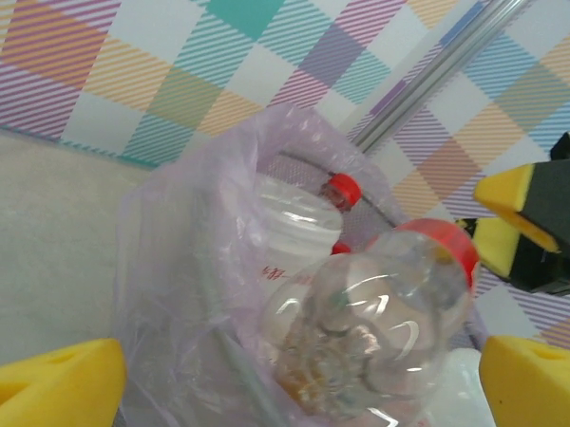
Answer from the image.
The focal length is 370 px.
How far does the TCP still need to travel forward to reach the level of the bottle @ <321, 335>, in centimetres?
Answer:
Close to 4.1 centimetres.
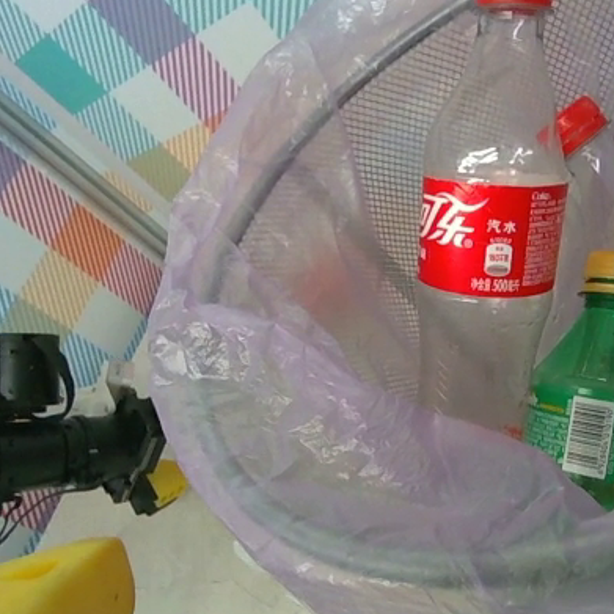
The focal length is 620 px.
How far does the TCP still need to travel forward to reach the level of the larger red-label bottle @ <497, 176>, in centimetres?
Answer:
Close to 17.8 centimetres.
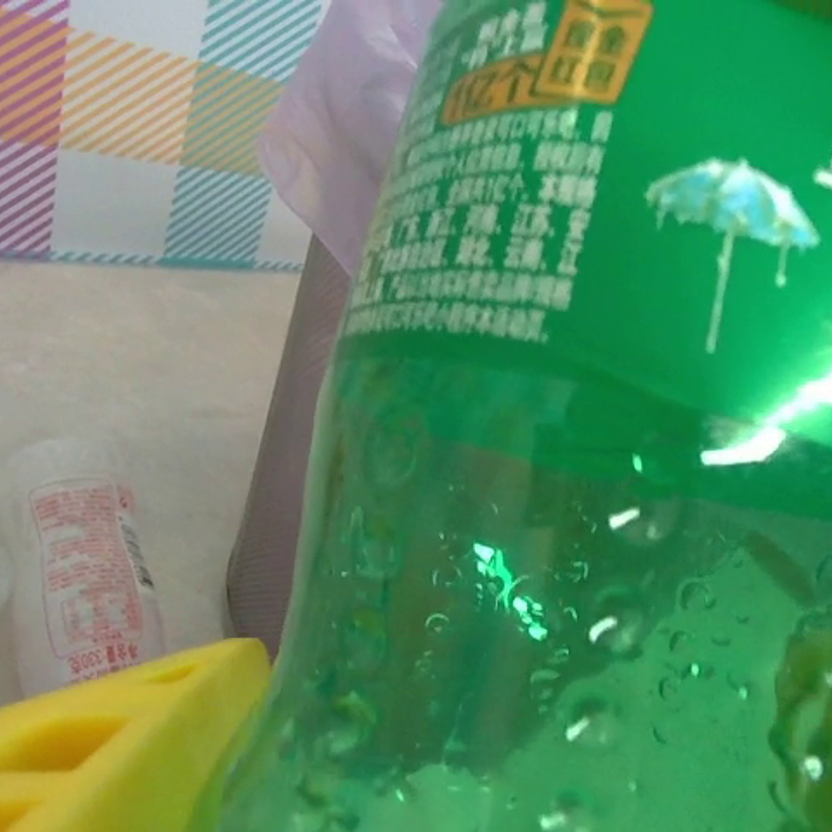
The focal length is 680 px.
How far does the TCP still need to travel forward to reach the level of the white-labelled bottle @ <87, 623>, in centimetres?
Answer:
Close to 14.8 centimetres.
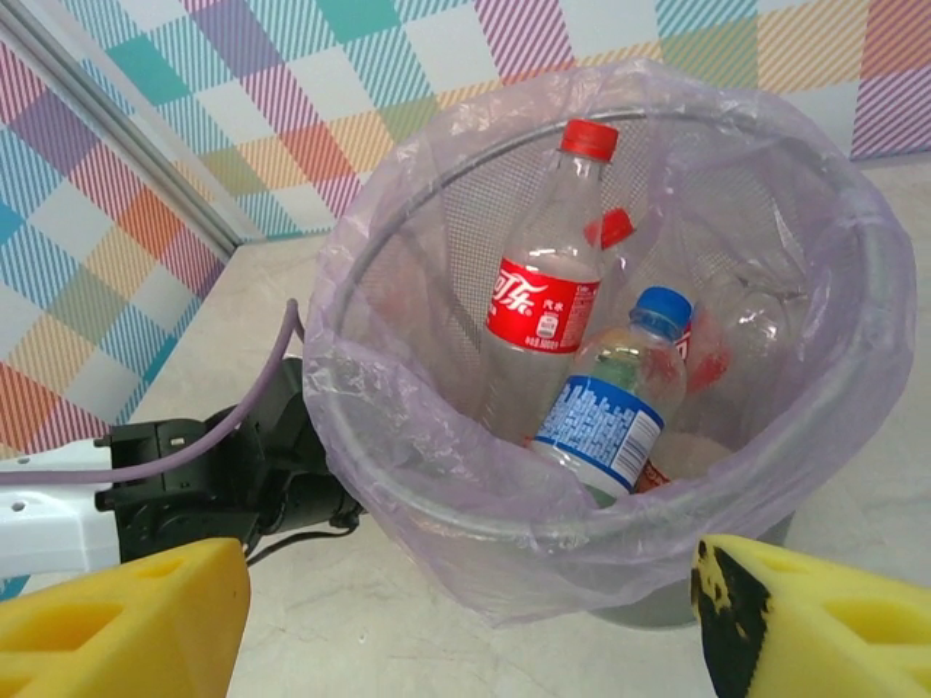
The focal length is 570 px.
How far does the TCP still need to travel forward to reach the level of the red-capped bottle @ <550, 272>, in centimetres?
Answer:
Close to 24.3 centimetres.
